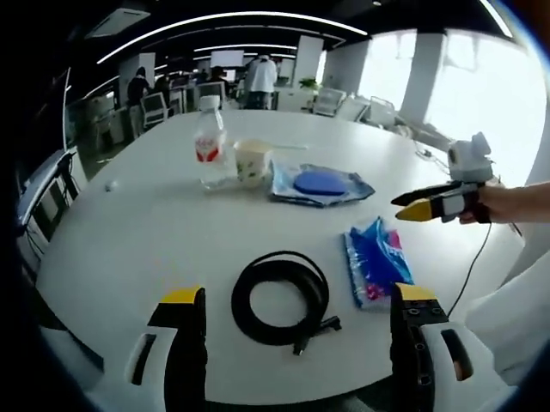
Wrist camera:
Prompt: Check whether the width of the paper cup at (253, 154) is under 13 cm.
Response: Yep.

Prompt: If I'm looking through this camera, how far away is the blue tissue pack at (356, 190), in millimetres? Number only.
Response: 375

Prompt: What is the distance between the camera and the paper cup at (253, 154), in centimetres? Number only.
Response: 29.1

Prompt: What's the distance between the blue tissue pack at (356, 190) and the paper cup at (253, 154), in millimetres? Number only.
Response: 226

